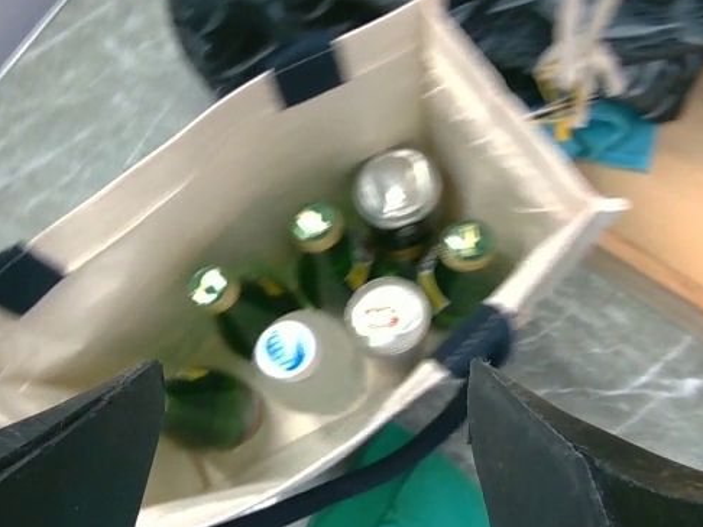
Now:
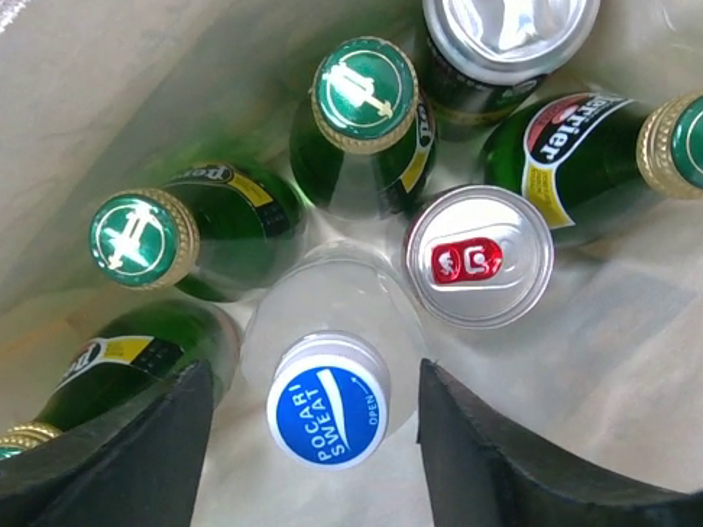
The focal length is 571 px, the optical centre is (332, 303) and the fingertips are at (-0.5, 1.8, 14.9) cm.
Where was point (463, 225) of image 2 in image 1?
[380, 299]
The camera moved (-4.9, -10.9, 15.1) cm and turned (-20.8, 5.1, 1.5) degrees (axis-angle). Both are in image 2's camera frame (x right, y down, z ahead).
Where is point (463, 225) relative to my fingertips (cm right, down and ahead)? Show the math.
Same point in image 1: (380, 299)
Lens distortion: small
Corrected for the turn = (380, 299) rotated by (20.8, -5.1, -1.5) degrees = (327, 81)
Disparity in y = 81 - 225 = -144 px
Pixels from centre = 81 - 303 = -222 px
Depth = (focal length * move down - pixels from centre * move ahead) / disparity = (571 * (-10.9) - (-222) * 15.1) / (-144) = (-6223.9 - (-3352.2)) / (-144) = -2871.7 / (-144) = 19.9 cm
Right of the camera = (x - centre x) * depth / focal length = (463 - 332) * 19.9 / 571 = 4.6 cm
Down from the camera = (y - centre y) * depth / focal length = (225 - 303) * 19.9 / 571 = -2.7 cm
From the fingertips = (right, down, depth) - fingertips = (4.6, -2.7, 19.9) - (-0.5, 1.8, 14.9) = (5.1, -4.5, 5.0) cm
Between the fingers? no
